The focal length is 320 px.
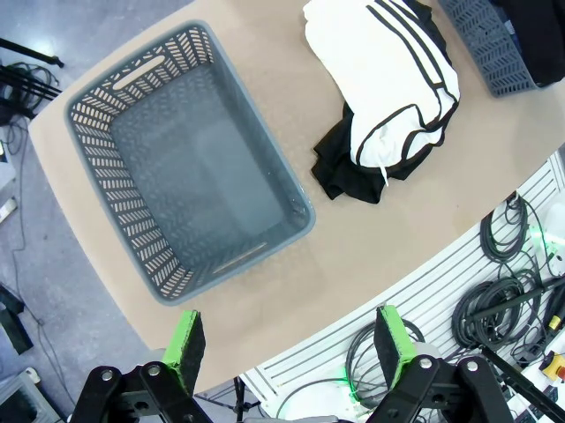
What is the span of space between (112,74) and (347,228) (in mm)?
411

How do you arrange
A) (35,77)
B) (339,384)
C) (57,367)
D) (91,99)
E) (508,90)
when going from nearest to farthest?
(91,99)
(508,90)
(339,384)
(35,77)
(57,367)

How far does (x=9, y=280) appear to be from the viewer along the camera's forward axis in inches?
50.99

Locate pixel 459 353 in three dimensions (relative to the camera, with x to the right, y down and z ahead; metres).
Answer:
(0.463, 0.362, 0.681)

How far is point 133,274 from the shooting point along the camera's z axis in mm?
488

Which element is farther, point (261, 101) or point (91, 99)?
point (261, 101)

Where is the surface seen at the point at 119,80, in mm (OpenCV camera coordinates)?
(-218, -181, 370)

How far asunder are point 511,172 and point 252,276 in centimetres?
53.0

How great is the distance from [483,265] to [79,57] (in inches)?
72.41

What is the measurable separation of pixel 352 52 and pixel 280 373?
65.9cm

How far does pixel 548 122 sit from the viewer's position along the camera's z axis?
0.507 metres

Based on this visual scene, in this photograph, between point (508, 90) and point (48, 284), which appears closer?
point (508, 90)

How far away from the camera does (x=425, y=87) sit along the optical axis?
0.426 m

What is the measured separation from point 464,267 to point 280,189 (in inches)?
20.12

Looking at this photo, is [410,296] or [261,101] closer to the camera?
[261,101]

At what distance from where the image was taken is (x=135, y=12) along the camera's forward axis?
4.055ft

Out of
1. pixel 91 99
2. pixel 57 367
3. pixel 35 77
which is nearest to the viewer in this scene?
pixel 91 99

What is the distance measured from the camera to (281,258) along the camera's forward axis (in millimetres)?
498

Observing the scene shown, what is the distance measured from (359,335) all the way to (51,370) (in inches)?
69.78

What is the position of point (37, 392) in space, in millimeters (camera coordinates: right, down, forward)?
(-1412, 1042, 1248)

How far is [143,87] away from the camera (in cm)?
42.7

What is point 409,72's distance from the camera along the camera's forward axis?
1.393 ft

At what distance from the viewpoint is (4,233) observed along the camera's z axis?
1.273 metres
